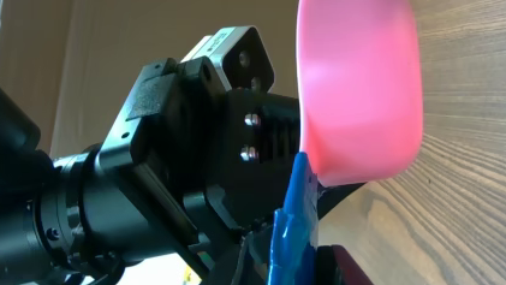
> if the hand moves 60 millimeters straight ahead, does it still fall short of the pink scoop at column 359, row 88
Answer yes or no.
no
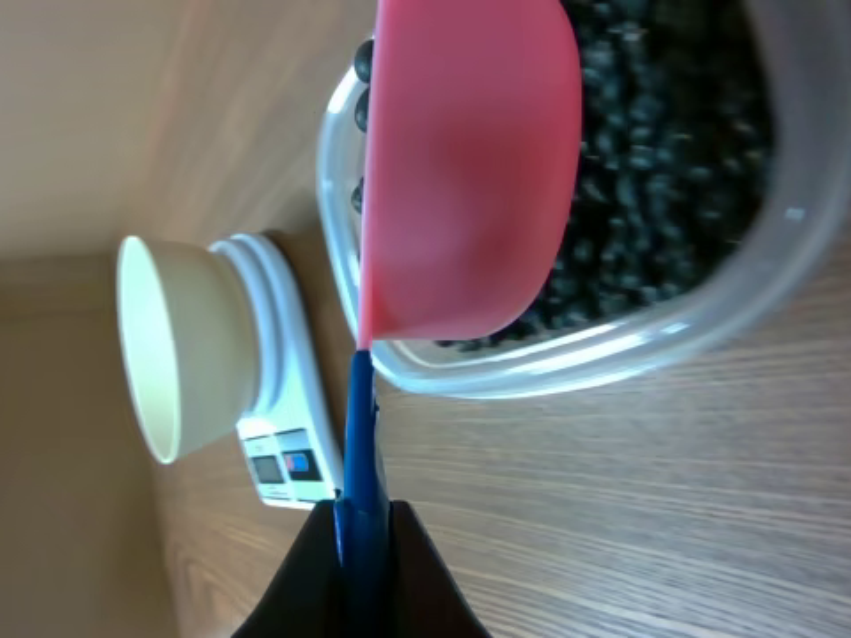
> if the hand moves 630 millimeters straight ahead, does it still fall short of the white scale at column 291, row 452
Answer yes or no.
no
